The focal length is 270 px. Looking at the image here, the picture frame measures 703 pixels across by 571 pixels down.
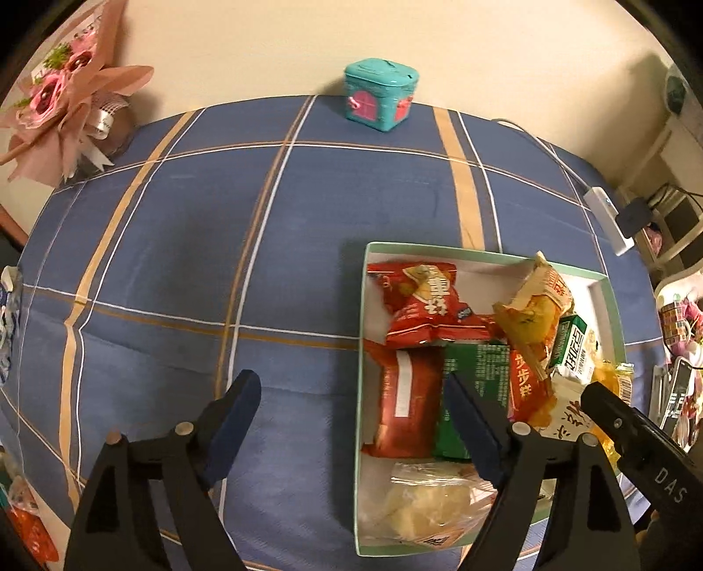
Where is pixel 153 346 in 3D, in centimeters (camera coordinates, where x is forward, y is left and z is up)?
(19.1, 17.5, -4.0)

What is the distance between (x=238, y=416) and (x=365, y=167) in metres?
0.272

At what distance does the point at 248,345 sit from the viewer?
0.651 ft

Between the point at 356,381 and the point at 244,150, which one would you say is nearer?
the point at 356,381

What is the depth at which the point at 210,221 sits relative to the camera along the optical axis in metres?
0.240

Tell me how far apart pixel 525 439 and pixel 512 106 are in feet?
1.663

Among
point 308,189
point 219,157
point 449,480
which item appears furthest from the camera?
point 219,157

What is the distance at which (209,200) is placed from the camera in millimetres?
250

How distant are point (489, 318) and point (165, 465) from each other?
219 mm

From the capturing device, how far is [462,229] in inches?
9.66

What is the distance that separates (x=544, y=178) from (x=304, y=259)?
0.370m

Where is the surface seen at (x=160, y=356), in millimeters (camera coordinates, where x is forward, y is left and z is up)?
(189, 165, -48)

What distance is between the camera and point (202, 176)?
0.264m

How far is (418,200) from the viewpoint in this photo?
0.255 metres

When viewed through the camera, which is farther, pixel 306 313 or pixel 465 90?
pixel 465 90

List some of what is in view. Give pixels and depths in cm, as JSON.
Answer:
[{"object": "teal toy box", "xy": [380, 101], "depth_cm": 25.9}, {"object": "blue plaid cloth", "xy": [176, 246], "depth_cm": 22.8}]

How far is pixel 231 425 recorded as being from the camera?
0.074 m

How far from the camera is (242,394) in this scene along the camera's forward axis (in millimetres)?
86
